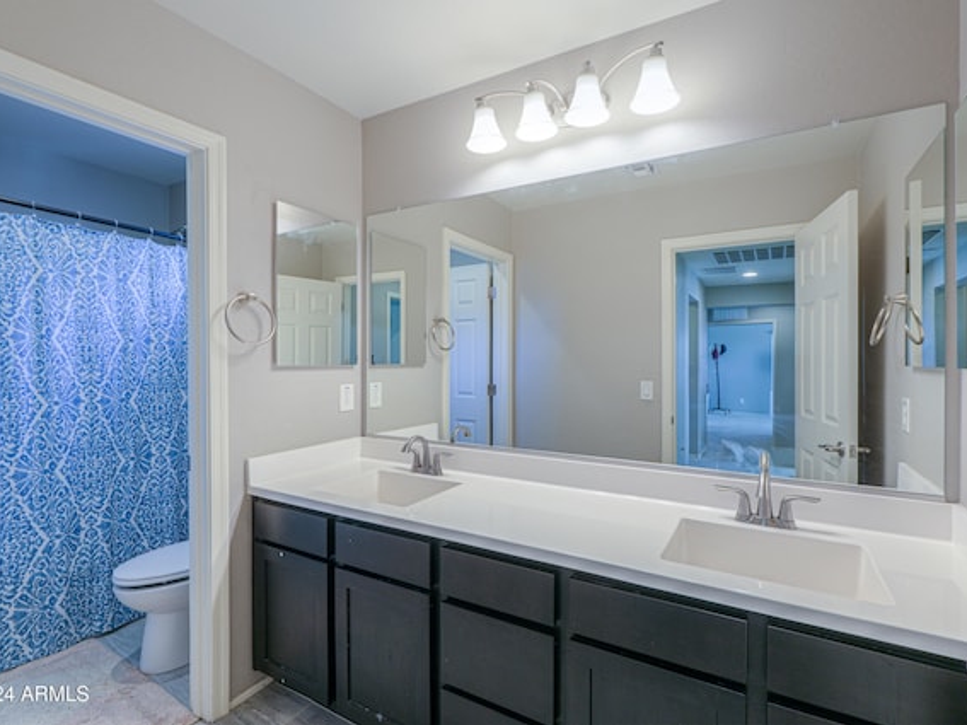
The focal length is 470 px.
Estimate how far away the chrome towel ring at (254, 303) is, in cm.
180.4
